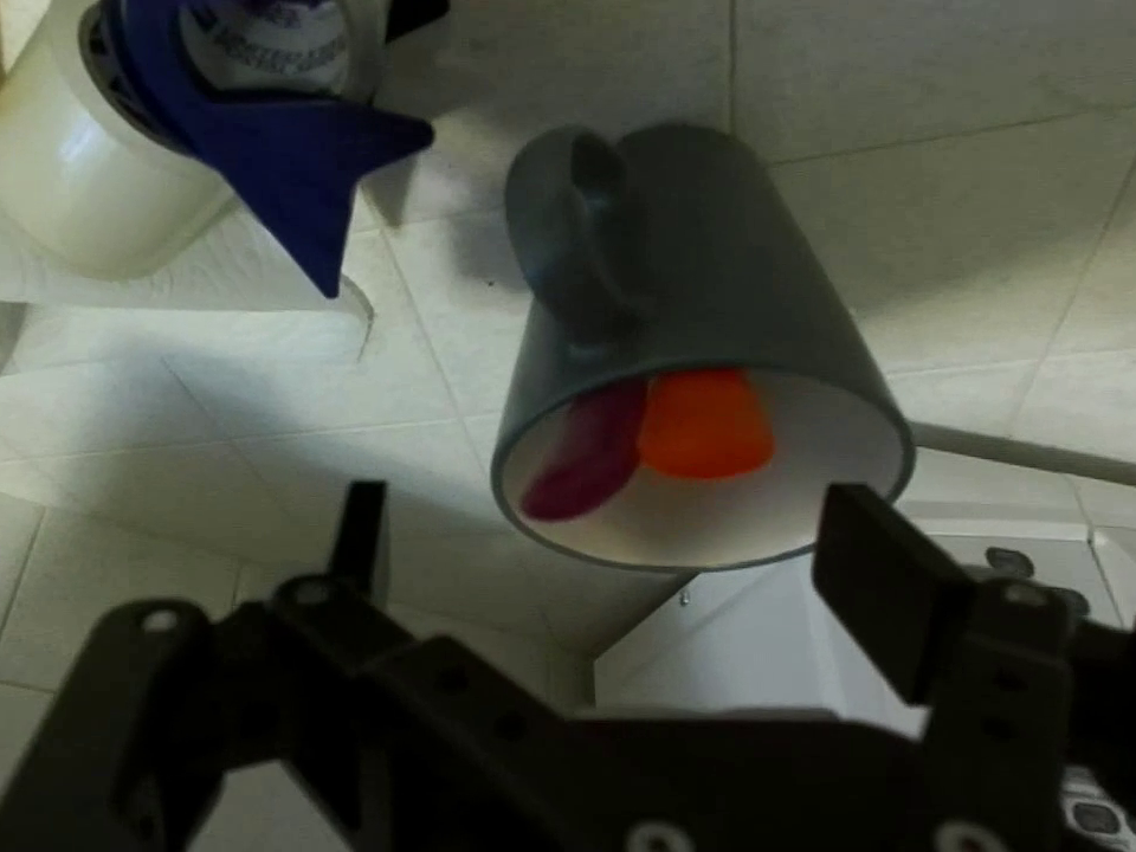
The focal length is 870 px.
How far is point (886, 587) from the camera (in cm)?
13.7
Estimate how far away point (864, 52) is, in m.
0.22
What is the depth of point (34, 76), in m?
0.19
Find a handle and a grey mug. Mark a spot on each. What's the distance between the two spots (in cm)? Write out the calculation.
Handle: at (552, 237), depth ≈ 16.9 cm
Grey mug: at (728, 260), depth ≈ 18.9 cm
Offset in the image plane ≈ 4.1 cm
Depth offset = 18.9 − 16.9 = 2.0 cm
Straight-line distance = √(offset in the image plane² + depth offset²) = √(4.1² + 2.0²) = 4.6 cm
